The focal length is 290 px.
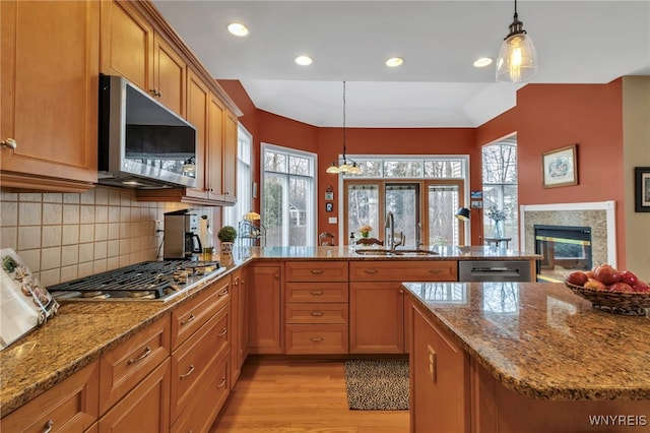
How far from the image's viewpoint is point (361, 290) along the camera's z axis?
253cm

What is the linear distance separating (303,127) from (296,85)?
990mm

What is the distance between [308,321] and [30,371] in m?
2.02

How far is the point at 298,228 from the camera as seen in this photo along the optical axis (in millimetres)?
5875

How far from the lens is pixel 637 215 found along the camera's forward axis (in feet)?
10.6

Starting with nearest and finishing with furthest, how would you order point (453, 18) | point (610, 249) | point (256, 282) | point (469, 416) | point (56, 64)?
point (469, 416), point (56, 64), point (453, 18), point (256, 282), point (610, 249)

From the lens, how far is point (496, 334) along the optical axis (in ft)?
2.91

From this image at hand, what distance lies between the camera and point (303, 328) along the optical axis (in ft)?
8.33

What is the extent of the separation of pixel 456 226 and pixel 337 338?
15.8 ft

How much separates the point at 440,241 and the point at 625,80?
3.85m

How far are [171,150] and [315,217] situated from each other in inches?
177

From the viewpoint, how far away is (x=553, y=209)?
4273 mm

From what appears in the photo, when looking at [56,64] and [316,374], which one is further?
[316,374]

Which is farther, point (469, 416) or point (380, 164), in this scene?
point (380, 164)

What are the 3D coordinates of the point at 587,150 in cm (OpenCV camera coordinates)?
(337, -84, 375)

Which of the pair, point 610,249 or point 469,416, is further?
point 610,249

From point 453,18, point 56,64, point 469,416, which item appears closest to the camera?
point 469,416

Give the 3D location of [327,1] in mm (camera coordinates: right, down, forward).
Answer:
(16, -1393, 1895)

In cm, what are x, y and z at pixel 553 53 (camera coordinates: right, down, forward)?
(197, -141, 252)

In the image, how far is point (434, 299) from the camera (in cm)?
128

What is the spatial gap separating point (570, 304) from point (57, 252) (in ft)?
7.49

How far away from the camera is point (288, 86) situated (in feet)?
16.5

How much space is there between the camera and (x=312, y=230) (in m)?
6.09
